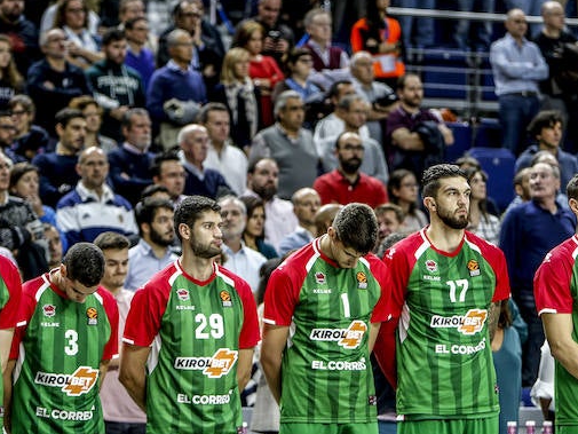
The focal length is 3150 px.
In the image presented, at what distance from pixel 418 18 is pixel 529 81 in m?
3.26

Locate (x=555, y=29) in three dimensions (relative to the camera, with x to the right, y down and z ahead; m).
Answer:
(2.40, -1.69, 28.33)

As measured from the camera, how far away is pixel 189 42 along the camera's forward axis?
25639mm

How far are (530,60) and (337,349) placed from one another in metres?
12.0

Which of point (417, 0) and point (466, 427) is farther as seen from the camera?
point (417, 0)

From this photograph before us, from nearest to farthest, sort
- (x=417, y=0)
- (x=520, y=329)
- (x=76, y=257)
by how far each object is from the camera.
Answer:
(x=76, y=257)
(x=520, y=329)
(x=417, y=0)

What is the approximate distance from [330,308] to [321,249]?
14.4 inches

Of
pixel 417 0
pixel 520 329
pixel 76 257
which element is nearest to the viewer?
pixel 76 257

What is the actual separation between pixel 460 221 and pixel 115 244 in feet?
7.04

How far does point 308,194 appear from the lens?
2188 centimetres

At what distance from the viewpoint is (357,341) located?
16142 mm

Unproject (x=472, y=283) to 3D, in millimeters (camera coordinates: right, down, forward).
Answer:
(943, 342, 16205)

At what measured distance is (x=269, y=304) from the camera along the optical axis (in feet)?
52.7

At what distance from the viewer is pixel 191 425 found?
15.8m

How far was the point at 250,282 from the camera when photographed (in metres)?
20.5

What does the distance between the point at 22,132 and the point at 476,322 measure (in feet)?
26.1

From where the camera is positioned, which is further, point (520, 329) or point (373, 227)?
point (520, 329)

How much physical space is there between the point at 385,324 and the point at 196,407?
1212 millimetres

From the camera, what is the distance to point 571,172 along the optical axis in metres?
25.4

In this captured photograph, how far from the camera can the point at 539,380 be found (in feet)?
60.3

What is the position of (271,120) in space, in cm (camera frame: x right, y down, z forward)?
(-14, -81, 2649)

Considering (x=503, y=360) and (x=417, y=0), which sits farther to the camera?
(x=417, y=0)

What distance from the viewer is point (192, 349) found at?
622 inches
